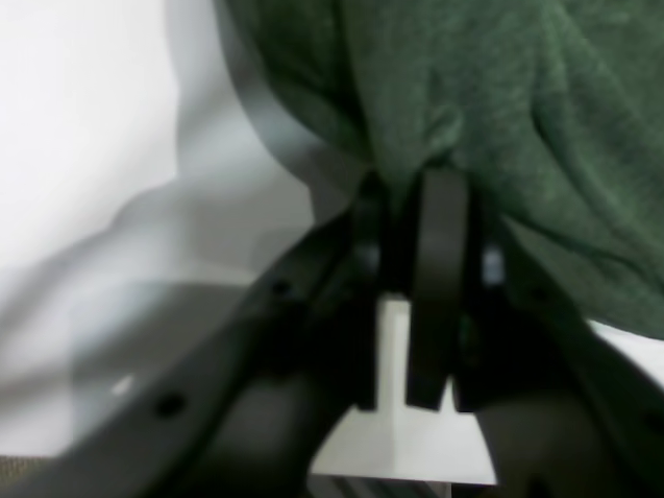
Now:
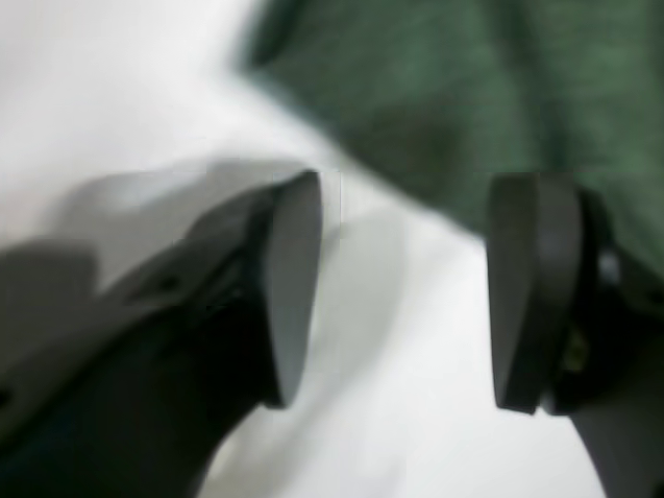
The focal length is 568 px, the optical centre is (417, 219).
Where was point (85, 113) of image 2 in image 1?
out of view
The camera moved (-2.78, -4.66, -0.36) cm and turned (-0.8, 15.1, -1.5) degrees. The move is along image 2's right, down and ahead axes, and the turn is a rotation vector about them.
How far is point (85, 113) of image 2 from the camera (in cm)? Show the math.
Same point in image 1: out of view, so can't triangulate
Depth by eye ≈ 9.7 cm
